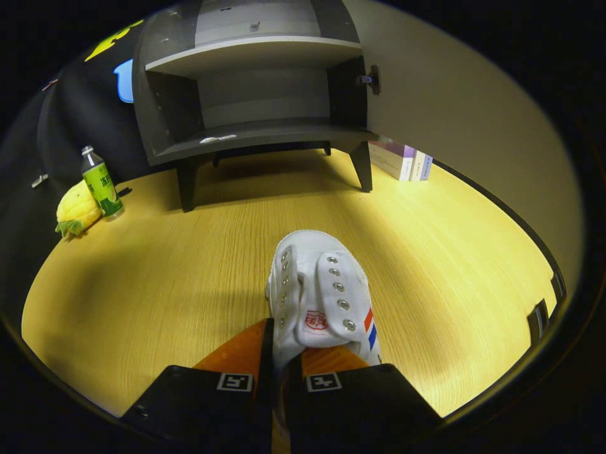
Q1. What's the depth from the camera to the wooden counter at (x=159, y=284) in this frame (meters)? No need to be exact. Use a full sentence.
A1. The z-distance from the camera to the wooden counter at (x=159, y=284) is 0.19 m.

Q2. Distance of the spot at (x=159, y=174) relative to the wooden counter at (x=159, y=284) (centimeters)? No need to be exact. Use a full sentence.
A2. From the wooden counter at (x=159, y=284) to the spot at (x=159, y=174) it is 48 cm.

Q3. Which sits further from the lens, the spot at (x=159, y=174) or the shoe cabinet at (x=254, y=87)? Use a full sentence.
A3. In terms of distance to the camera, between the shoe cabinet at (x=254, y=87) and the spot at (x=159, y=174) the larger belongs to the spot at (x=159, y=174).

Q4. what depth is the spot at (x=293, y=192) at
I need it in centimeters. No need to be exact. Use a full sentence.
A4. The z-distance from the camera to the spot at (x=293, y=192) is 35 cm.

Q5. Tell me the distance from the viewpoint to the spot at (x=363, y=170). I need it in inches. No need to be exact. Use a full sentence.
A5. The spot at (x=363, y=170) is at a depth of 13 in.

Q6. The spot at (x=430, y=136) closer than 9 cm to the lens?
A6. Nope

